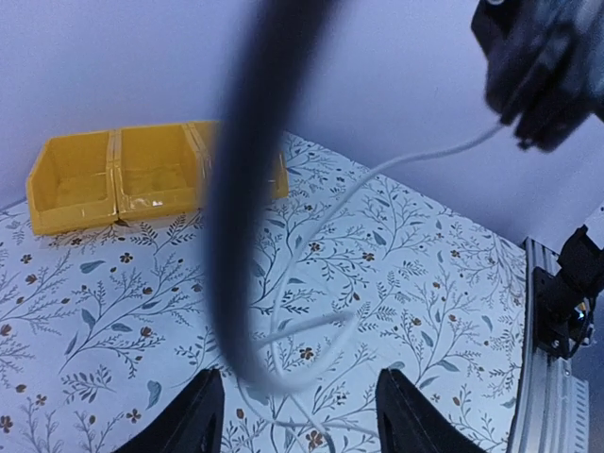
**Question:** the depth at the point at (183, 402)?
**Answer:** 71 millimeters

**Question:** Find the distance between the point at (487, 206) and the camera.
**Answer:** 601 millimeters

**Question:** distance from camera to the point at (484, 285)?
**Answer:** 426 millimeters

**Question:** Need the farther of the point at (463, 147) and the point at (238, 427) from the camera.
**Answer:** The point at (463, 147)

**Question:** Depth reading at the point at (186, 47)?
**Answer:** 552 millimeters

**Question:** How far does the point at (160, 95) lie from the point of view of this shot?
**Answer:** 564 millimeters

